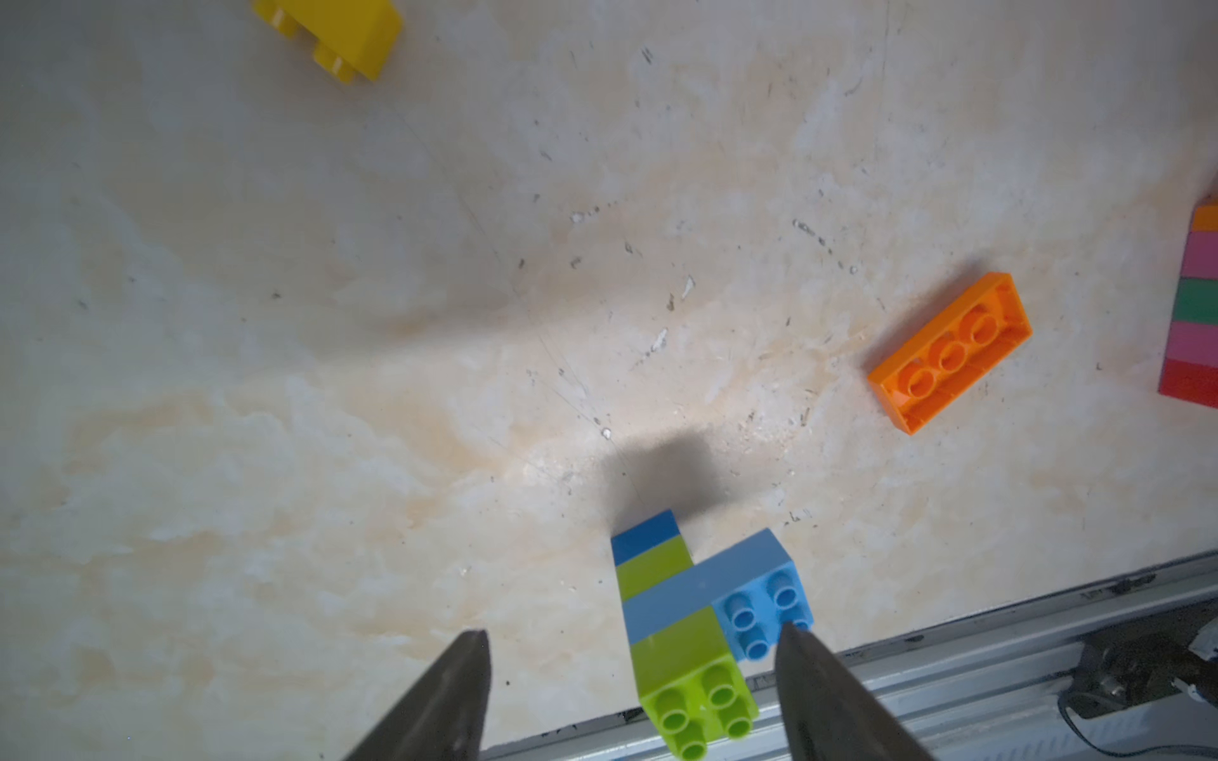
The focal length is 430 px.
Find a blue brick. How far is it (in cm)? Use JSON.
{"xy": [746, 582], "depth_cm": 14.9}
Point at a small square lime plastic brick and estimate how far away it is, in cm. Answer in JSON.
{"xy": [695, 695], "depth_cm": 13.3}
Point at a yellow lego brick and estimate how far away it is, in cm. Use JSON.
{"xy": [357, 27], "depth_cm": 11.4}
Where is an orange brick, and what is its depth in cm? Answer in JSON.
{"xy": [979, 328], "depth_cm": 18.0}
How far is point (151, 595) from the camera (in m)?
0.173
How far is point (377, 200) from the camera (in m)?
0.140
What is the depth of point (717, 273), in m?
0.164
